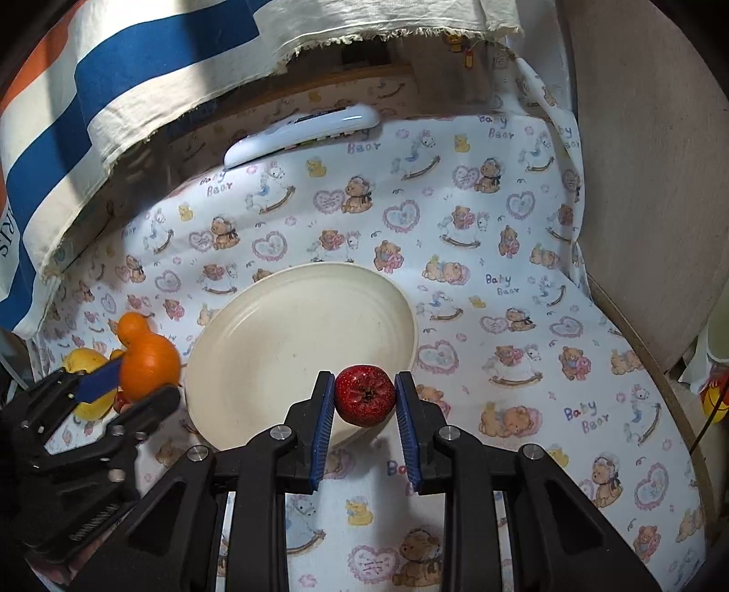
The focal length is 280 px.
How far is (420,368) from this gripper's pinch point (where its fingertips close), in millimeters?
78

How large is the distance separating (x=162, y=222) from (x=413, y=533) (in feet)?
1.08

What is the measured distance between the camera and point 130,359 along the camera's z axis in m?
0.12

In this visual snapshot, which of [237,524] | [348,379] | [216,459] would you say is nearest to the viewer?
[237,524]

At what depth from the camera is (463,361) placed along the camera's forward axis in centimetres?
20.4

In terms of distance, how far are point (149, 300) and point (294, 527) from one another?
30.0cm

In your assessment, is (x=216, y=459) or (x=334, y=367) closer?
(x=216, y=459)

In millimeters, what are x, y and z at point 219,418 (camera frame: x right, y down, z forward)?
(-110, 84, 179)

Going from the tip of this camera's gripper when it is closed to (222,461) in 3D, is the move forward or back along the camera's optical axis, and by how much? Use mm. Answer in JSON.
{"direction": "back", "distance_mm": 64}

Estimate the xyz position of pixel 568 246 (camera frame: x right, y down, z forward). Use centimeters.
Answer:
(23.4, -7.0, 25.3)

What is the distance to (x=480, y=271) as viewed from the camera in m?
0.28

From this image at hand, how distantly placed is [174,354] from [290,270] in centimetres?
15.7

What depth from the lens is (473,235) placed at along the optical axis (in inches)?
10.32

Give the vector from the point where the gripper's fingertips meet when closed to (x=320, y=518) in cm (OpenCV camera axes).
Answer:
(-2.7, 9.0, 0.2)

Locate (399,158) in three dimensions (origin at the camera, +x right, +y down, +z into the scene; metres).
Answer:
(0.030, -0.129, 0.217)

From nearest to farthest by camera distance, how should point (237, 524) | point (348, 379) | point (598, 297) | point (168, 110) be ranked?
point (237, 524) → point (348, 379) → point (168, 110) → point (598, 297)

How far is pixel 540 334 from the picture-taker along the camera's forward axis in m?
0.21

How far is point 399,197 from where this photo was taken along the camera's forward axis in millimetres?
247

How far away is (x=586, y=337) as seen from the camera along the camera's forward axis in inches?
7.46

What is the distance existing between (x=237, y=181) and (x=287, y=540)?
0.905 feet

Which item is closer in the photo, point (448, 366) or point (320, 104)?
point (448, 366)

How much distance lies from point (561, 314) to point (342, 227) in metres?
0.23

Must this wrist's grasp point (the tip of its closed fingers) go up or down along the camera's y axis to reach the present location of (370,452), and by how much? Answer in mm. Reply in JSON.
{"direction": "down", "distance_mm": 55}

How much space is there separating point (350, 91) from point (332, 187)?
16.3cm

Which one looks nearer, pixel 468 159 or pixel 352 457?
pixel 352 457

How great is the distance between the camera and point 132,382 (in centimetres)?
11.5

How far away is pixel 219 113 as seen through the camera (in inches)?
10.58
